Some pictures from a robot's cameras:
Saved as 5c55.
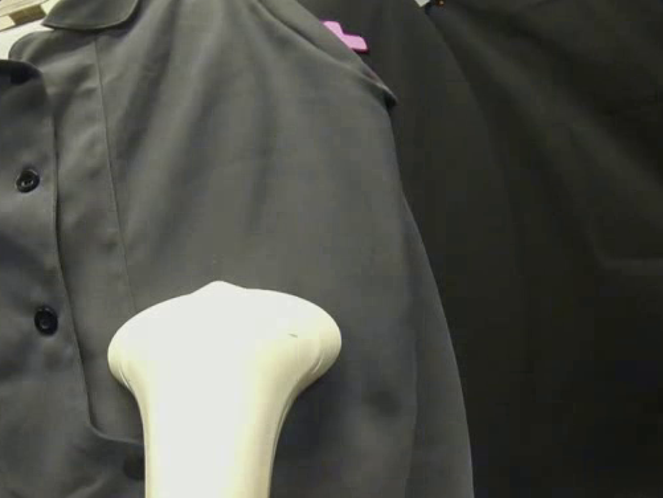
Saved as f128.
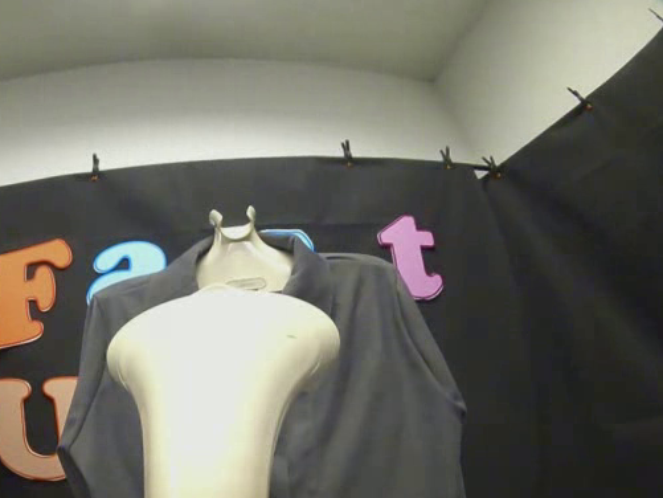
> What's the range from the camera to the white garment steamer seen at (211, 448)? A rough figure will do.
Around 0.10 m.
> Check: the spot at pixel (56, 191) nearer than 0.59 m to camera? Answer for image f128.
No.
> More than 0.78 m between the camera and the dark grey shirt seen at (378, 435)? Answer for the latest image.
No.
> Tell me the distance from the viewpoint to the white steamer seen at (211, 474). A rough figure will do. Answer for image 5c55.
Around 0.10 m.
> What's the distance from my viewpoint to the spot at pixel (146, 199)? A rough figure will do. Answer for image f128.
Around 1.27 m.
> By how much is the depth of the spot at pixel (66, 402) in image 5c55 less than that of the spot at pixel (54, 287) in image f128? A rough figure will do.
0.86 m.
